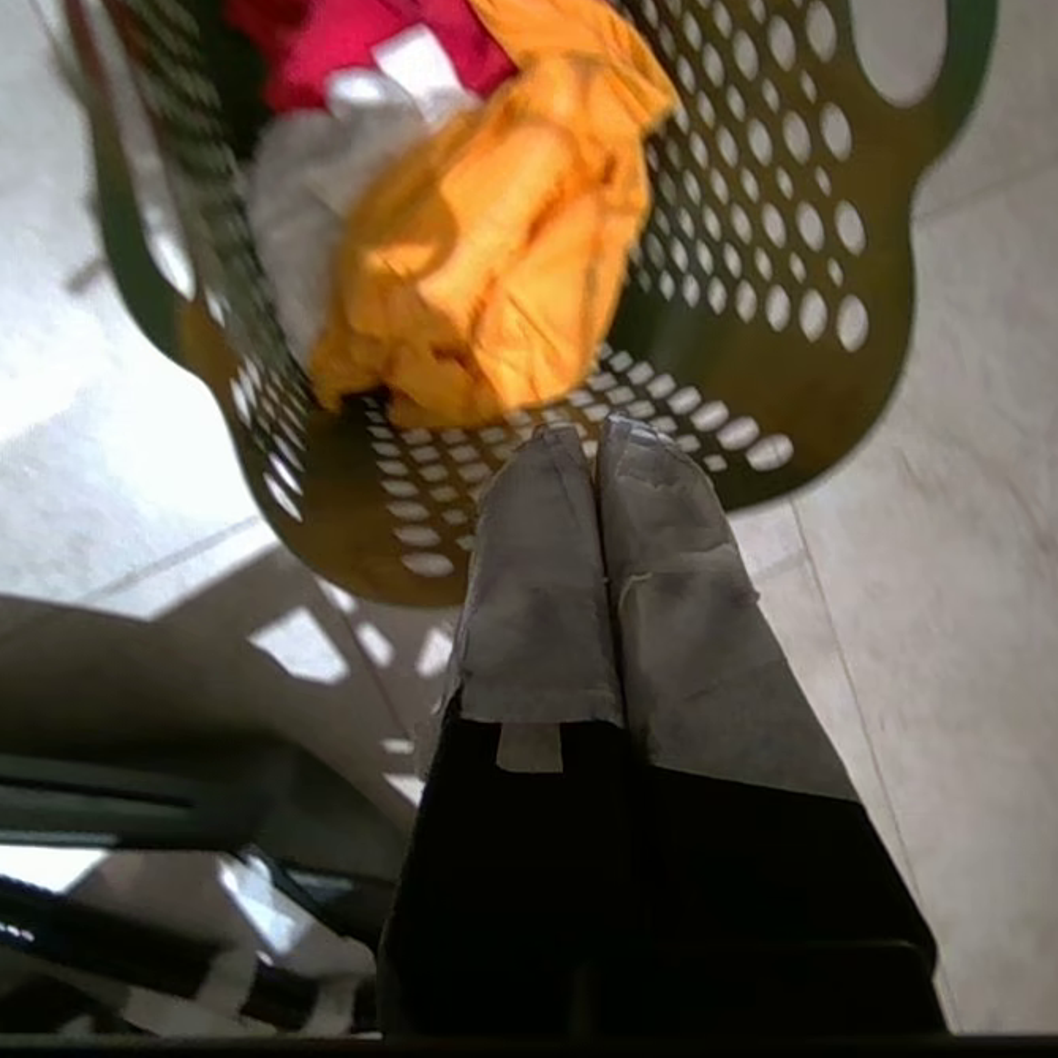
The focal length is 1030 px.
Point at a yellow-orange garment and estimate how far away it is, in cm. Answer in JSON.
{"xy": [498, 217], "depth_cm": 52.9}
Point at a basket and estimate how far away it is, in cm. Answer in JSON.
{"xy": [759, 340], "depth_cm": 51.7}
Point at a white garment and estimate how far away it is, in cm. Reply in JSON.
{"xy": [323, 151], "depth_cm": 55.0}
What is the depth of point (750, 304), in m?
0.53
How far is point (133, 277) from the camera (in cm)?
31.5
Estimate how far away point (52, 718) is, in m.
0.69
